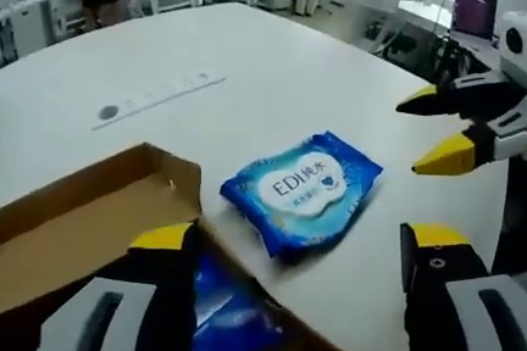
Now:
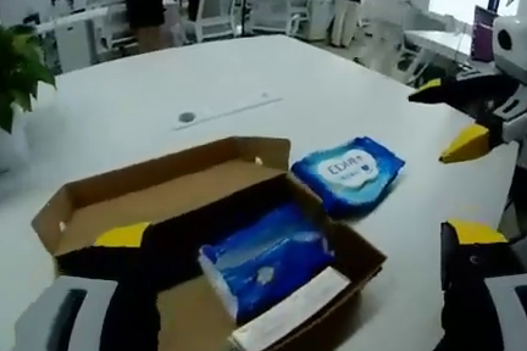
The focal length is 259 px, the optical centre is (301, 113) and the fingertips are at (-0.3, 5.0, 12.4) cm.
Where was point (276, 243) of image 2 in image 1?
[196, 326]
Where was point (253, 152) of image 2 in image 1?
[166, 170]
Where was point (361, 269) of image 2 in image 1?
out of view
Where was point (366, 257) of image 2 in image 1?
out of view
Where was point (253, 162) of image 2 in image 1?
[167, 185]
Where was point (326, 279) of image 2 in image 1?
out of view
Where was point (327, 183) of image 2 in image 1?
[272, 213]
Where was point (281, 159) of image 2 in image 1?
[192, 191]
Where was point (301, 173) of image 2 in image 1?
[235, 199]
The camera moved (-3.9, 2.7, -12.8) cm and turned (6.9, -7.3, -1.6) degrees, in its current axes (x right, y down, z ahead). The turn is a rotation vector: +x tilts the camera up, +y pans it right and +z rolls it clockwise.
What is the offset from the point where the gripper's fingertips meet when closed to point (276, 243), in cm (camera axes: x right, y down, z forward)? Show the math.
Match in image 1: (196, 326)
Lens distortion: too large to triangulate
Depth ≈ 23.8 cm
Right of the camera ≈ -2.5 cm
Down from the camera ≈ 13.2 cm
Offset = (right, down, depth) - fingertips = (-2.5, 13.2, 23.8) - (-0.3, 5.0, 12.4) = (-2.2, 8.2, 11.4) cm
Between the fingers? no
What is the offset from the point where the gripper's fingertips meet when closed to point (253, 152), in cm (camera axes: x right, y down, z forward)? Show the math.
Match in image 1: (166, 170)
Lens distortion: too large to triangulate
Depth ≈ 37.2 cm
Right of the camera ≈ -7.1 cm
Down from the camera ≈ 5.8 cm
Offset = (right, down, depth) - fingertips = (-7.1, 5.8, 37.2) - (-0.3, 5.0, 12.4) = (-6.8, 0.8, 24.8) cm
Between the fingers? no
